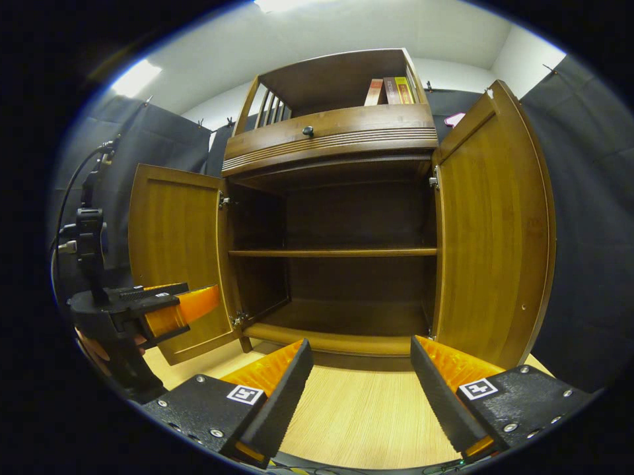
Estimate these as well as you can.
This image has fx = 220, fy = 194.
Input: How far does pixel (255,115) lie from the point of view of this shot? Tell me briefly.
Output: Pixel (255,115) appears at a camera distance of 1160 millimeters.
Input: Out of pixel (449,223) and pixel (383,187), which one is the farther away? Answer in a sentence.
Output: Between pixel (449,223) and pixel (383,187), the greater distance from the camera belongs to pixel (383,187).
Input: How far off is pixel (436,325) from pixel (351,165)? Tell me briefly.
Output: As the crow flies, pixel (351,165) to pixel (436,325) is 473 millimeters.
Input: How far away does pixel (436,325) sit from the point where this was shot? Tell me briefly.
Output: The range from the camera to pixel (436,325) is 368 millimeters.
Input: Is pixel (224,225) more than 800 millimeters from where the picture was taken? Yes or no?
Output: No
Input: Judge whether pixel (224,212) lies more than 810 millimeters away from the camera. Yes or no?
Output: No
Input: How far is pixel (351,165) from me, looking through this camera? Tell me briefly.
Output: The z-distance from the camera to pixel (351,165) is 495 millimeters.
